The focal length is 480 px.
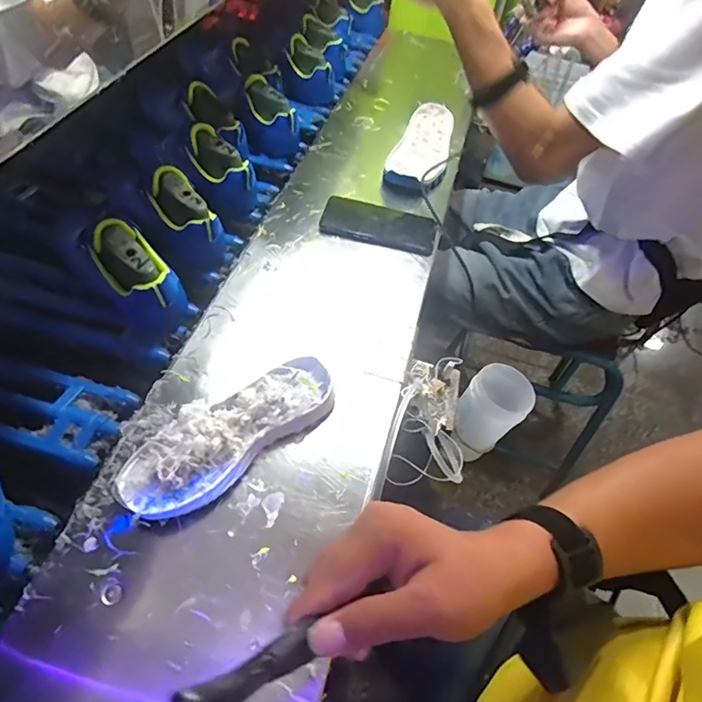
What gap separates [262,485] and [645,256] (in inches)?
25.98

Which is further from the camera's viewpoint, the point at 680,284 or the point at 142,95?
the point at 142,95

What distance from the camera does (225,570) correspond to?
39.8 centimetres

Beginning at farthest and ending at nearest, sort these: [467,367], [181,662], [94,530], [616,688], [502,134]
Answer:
[467,367] → [502,134] → [94,530] → [181,662] → [616,688]

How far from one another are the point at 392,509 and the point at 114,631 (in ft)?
0.829

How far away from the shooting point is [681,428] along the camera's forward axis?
4.638 feet

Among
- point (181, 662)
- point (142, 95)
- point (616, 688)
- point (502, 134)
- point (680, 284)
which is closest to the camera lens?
point (616, 688)

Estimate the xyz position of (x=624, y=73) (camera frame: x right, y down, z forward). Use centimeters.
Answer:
(30.5, -31.0, 54.1)

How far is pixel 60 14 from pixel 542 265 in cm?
80.9

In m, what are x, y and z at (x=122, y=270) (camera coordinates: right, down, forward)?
(-0.253, -0.089, 0.534)

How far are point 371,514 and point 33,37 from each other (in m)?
0.842

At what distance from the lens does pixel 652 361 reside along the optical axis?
1512mm

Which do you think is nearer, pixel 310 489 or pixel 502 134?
pixel 310 489

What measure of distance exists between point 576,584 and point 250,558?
0.818 feet

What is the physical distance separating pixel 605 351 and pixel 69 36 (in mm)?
983

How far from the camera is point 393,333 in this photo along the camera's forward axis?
559 millimetres

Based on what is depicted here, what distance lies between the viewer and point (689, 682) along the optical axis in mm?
265

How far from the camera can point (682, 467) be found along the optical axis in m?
0.350

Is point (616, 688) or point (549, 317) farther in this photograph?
point (549, 317)

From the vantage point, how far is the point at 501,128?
2.096 feet

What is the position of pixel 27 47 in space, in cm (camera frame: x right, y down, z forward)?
(-48.1, -45.1, 71.9)

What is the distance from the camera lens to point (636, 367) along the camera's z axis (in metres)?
1.515

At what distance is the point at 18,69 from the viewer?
0.759m
